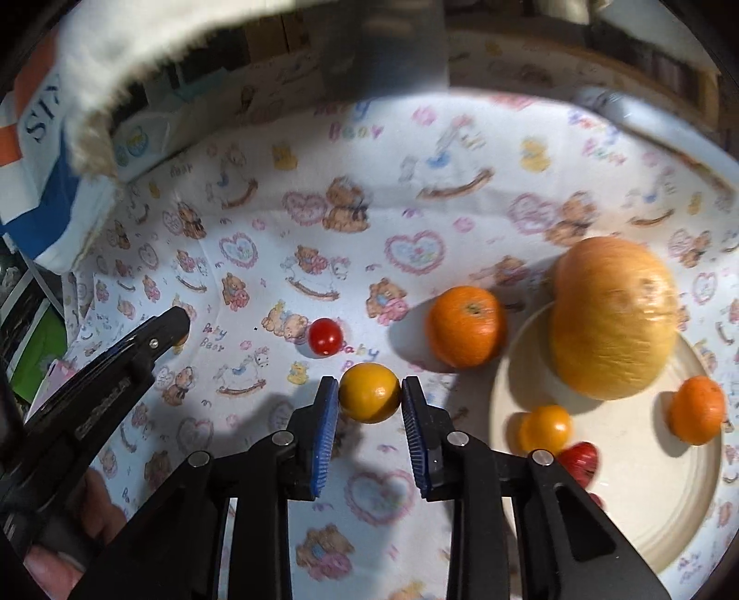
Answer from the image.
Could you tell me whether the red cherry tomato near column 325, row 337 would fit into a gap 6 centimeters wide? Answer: yes
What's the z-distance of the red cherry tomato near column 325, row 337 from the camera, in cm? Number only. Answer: 18.0
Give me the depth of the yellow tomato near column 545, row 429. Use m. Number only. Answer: 0.105
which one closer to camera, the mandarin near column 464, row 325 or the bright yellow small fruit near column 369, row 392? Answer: bright yellow small fruit
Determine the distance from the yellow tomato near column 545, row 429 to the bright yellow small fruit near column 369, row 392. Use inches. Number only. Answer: 3.3
